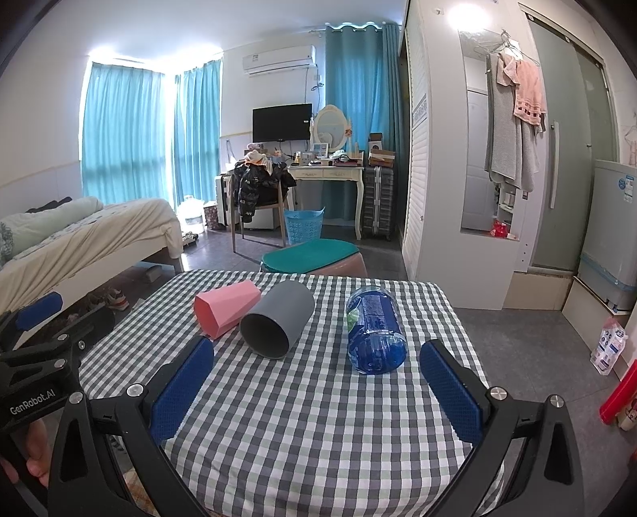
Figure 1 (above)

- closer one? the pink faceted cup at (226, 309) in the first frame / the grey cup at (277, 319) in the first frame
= grey cup
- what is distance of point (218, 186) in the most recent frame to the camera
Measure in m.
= 2.68
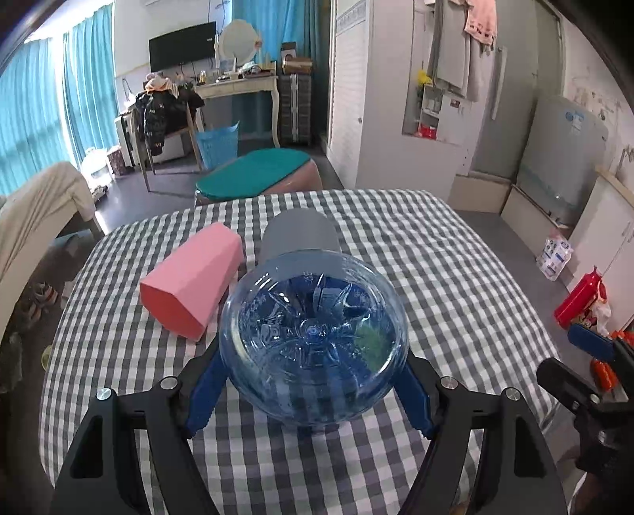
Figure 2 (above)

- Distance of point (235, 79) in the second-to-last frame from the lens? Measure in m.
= 2.53
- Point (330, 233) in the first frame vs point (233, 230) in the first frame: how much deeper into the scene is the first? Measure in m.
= 0.50
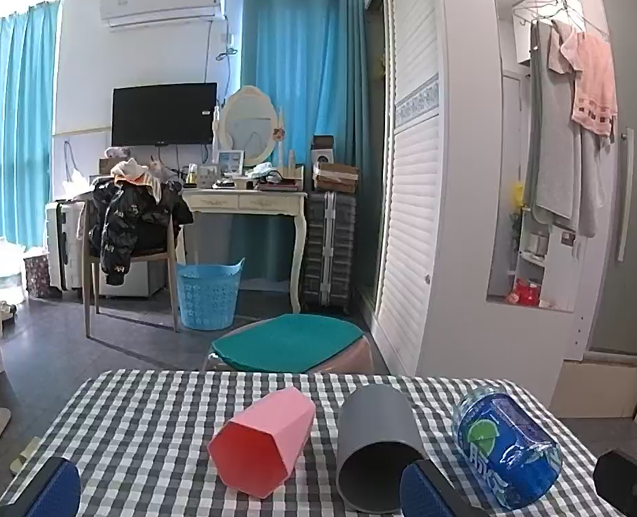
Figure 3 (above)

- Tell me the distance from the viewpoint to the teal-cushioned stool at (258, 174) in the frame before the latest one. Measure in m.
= 0.52
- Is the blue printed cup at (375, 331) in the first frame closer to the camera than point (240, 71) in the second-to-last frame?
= yes
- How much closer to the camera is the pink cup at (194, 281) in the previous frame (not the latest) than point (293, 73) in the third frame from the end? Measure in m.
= 2.19
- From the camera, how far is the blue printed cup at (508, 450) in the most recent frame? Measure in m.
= 0.30
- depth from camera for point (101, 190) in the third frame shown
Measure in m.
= 1.66
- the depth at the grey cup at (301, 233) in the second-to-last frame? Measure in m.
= 0.18
